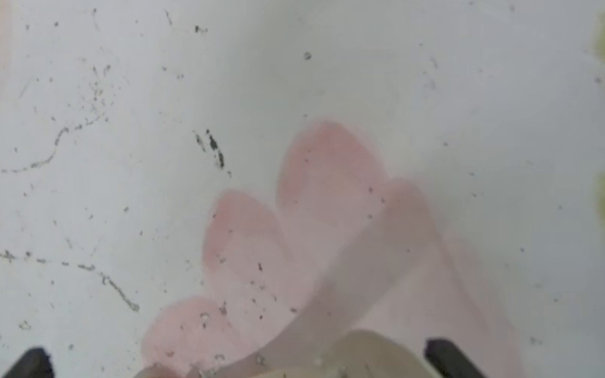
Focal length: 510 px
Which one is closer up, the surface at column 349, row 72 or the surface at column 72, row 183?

The surface at column 349, row 72.

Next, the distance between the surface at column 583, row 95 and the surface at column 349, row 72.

5.8 centimetres.

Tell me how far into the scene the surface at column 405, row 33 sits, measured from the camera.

14.5 centimetres.

